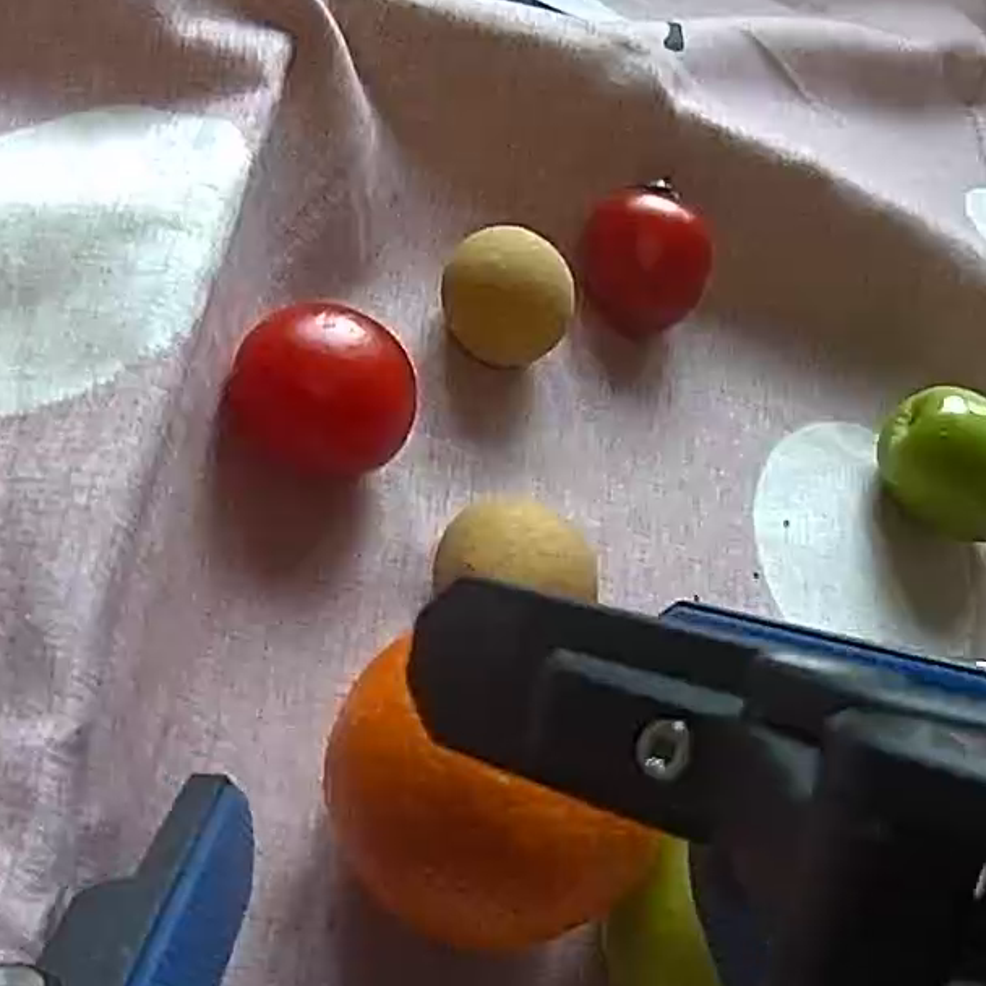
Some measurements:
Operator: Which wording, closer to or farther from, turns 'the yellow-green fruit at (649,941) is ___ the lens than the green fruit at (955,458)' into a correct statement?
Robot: Closer to
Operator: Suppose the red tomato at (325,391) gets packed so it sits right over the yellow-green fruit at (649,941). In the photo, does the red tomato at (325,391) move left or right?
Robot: Right
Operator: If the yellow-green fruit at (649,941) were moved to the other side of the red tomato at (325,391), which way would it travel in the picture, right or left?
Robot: Left
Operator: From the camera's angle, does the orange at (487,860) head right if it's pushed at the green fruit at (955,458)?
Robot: Yes
